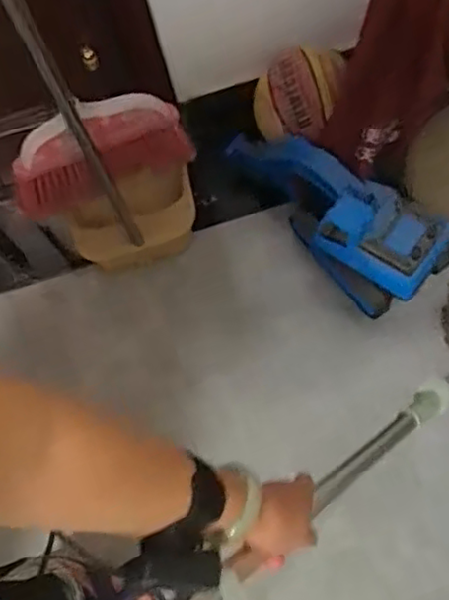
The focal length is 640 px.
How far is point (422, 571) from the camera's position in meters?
1.08

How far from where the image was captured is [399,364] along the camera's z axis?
47.19 inches

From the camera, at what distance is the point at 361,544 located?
109.5 cm

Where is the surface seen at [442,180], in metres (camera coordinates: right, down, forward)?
(0.366, -0.198, 1.097)

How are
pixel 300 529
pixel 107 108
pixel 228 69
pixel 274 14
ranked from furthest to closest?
pixel 228 69, pixel 274 14, pixel 107 108, pixel 300 529

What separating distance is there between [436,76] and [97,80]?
24.51 inches

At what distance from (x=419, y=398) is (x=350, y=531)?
40.5 centimetres

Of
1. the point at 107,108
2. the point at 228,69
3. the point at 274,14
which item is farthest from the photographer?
the point at 228,69

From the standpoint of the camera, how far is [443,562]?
42.34 inches

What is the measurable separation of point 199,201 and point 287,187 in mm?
183

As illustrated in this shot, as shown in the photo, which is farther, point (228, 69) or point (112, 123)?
point (228, 69)

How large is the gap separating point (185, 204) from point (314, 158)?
0.853ft

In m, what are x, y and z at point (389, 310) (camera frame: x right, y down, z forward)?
(0.316, 0.021, 1.228)

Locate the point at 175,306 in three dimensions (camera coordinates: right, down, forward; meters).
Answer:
(-0.099, 0.015, 1.304)

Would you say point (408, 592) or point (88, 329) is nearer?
point (408, 592)

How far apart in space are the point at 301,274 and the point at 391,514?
0.48 meters

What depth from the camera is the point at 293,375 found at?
4.091 ft

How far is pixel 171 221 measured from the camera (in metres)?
1.28

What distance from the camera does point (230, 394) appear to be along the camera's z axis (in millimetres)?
1260

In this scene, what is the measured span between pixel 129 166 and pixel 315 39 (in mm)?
446

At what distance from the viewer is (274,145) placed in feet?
4.11

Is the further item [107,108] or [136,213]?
[136,213]

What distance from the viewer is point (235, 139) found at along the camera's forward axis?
4.245ft
